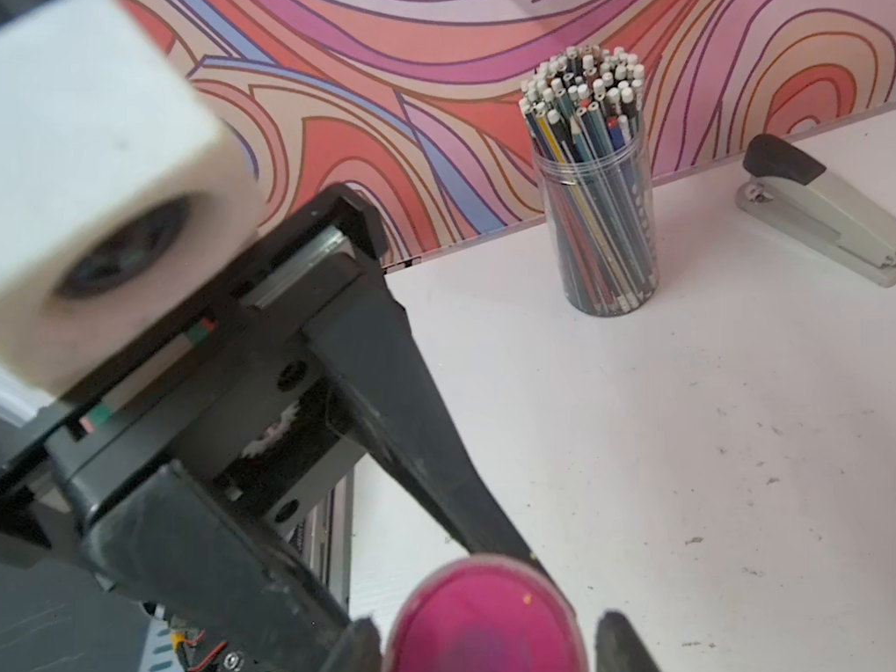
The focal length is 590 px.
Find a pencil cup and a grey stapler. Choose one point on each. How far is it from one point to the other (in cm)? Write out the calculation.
Pencil cup: pixel (595, 192), depth ≈ 42.6 cm
Grey stapler: pixel (795, 195), depth ≈ 48.8 cm
Gap in the image plane ≈ 17.6 cm
Depth gap = 48.8 − 42.6 = 6.2 cm
Total distance = √(gap in the image plane² + depth gap²) = √(17.6² + 6.2²) = 18.7 cm
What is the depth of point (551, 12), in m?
0.55
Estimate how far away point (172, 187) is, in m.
0.06
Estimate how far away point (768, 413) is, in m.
0.41
